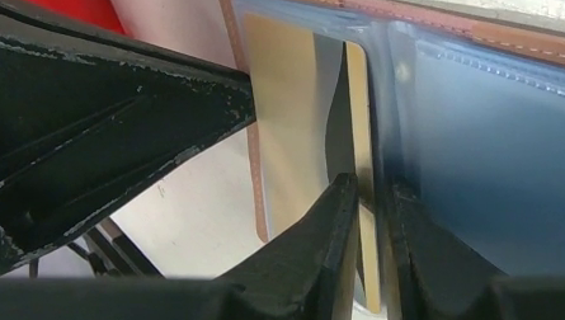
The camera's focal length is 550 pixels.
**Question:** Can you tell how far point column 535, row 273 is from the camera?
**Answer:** 117 mm

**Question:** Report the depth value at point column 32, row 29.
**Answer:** 154 mm

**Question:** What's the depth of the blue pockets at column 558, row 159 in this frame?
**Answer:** 100 mm

